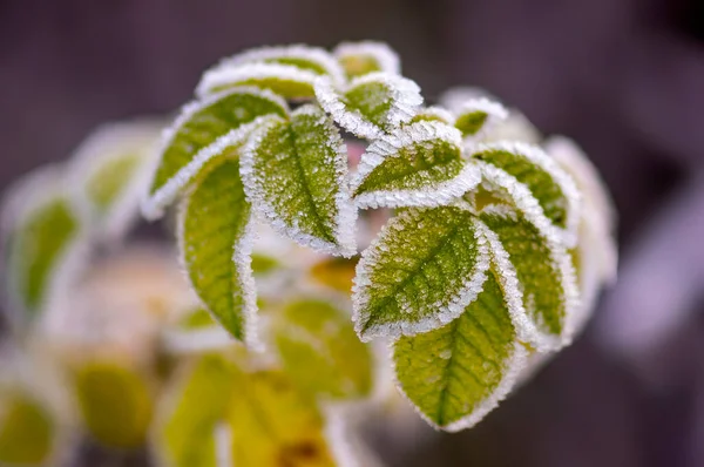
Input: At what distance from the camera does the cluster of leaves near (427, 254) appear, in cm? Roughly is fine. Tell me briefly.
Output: About 22 centimeters.
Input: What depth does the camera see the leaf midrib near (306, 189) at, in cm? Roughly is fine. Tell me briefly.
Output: The leaf midrib near (306, 189) sits about 23 centimeters away.
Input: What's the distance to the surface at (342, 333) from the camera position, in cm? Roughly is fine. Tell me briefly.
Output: Roughly 31 centimeters.
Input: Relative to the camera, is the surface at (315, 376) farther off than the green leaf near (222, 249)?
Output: yep
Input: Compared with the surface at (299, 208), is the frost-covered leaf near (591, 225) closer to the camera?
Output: nope
